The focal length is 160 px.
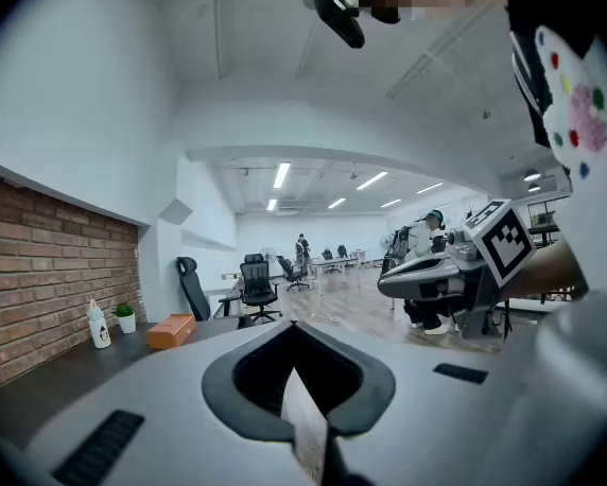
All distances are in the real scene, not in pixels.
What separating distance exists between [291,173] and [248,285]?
2827 millimetres

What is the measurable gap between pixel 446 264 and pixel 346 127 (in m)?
2.07

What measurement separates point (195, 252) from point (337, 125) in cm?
273.4

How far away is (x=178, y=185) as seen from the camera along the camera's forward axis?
42.21 inches

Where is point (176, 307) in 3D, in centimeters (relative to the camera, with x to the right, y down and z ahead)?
(-109.6, 56.4, 110.6)

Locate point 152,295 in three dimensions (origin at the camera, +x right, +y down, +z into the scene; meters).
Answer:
(-1.175, 0.415, 0.922)

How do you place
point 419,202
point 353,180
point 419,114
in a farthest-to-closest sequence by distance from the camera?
point 419,202 > point 353,180 > point 419,114

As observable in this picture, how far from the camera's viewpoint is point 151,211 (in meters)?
0.95

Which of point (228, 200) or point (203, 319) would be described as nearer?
point (203, 319)

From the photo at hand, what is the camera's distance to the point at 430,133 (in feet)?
6.84

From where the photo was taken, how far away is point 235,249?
4.76 m

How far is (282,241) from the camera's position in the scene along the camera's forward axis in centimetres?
508.7

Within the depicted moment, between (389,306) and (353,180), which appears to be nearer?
(389,306)

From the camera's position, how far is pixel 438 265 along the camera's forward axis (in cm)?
16.8

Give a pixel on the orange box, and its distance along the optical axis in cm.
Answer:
[172, 331], 51.0 cm

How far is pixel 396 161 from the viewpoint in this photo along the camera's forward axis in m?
1.89

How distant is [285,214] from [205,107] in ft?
12.96

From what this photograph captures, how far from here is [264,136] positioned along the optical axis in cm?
137.5
